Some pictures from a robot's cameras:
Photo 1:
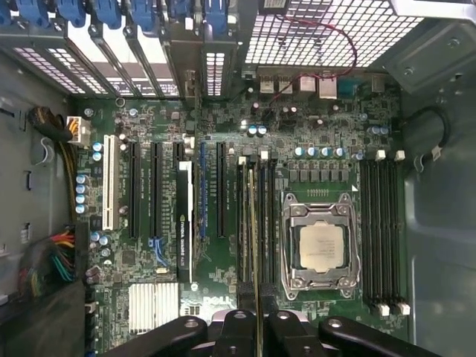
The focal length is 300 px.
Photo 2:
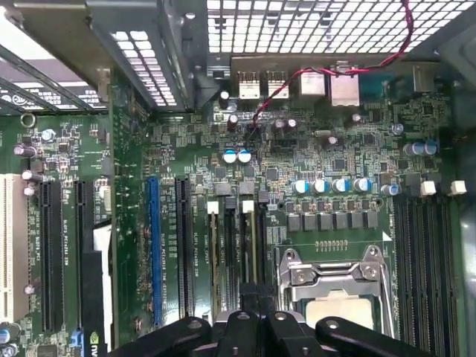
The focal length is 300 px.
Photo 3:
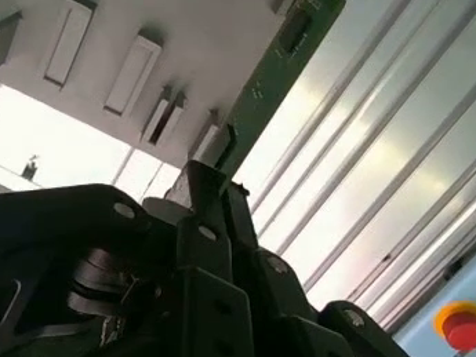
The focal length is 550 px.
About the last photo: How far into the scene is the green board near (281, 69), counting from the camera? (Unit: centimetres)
16.9
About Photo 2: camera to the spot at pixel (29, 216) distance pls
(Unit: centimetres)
18.1
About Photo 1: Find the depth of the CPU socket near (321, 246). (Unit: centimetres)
28.3
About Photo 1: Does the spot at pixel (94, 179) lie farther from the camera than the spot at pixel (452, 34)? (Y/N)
Y
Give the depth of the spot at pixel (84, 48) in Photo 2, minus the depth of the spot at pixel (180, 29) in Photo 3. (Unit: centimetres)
-24.6
